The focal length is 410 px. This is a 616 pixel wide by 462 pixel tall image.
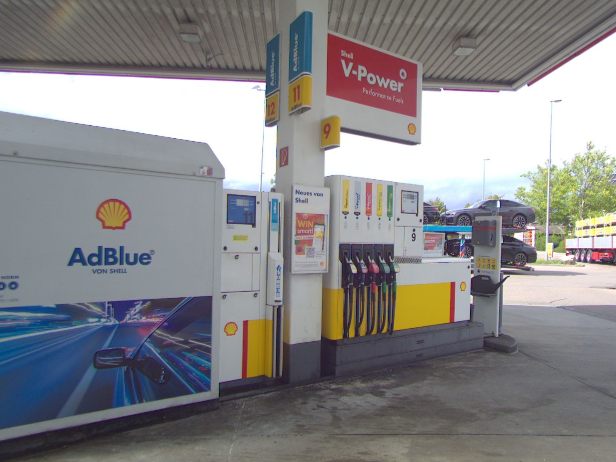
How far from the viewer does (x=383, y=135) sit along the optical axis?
5.10 m

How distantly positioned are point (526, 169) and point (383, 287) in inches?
3064

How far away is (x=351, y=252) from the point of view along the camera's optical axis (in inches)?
177

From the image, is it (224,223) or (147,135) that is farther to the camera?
(224,223)

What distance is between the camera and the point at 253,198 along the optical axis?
3.97 m

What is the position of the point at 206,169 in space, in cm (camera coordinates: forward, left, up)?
(355, 87, 50)

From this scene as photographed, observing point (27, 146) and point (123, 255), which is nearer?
point (27, 146)

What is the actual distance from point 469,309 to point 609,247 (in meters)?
31.8

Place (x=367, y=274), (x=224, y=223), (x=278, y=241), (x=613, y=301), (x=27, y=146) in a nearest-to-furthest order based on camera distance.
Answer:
(x=27, y=146), (x=224, y=223), (x=278, y=241), (x=367, y=274), (x=613, y=301)

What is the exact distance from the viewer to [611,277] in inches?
756

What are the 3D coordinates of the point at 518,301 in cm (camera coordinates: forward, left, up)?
(1073, -553, -178)

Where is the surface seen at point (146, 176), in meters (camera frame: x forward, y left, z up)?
(3.29, 1.28, 0.42)

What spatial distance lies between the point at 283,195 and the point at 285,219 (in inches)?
9.6

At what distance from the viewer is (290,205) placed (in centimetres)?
415

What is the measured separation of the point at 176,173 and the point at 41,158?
0.92m

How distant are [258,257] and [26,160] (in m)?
1.98

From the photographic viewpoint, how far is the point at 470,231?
610 centimetres

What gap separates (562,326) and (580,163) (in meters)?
61.1

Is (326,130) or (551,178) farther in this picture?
(551,178)

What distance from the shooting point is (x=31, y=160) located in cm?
285

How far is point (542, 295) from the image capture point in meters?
11.8

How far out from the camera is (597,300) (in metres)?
11.0

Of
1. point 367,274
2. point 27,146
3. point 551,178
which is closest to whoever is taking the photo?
point 27,146
